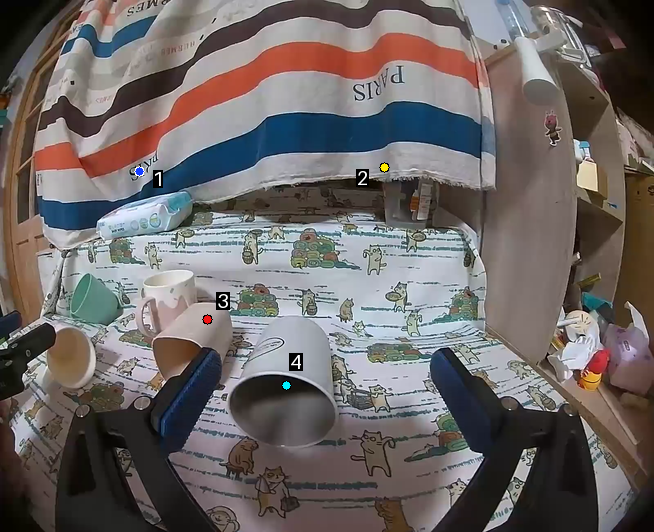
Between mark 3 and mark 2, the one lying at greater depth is mark 2.
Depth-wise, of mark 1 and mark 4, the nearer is mark 4.
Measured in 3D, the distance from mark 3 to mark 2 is 13.0 inches.
